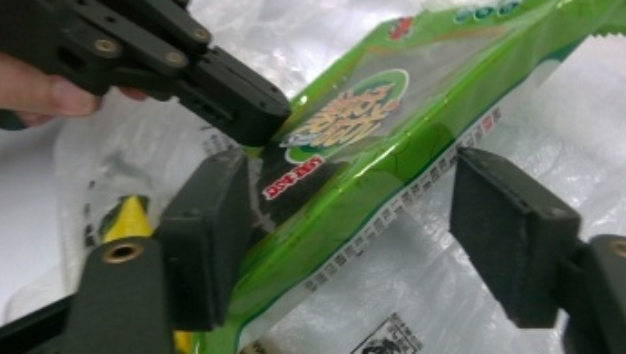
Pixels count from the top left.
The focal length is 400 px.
> From the camera, how far is the spot at pixel <416, 296>?
14 cm.
> How far does the spot at pixel <416, 296> sit from the spot at pixel <510, 289>?
7 cm.
> For this photo, is the spot at pixel <354, 40> or the spot at pixel <171, 95> closer to the camera?
The spot at pixel <171, 95>.
> the spot at pixel <229, 271> or the spot at pixel <6, 262> nearer to camera
The spot at pixel <229, 271>.
> In this picture, how far from the camera is the spot at pixel <510, 289>?
7 cm.
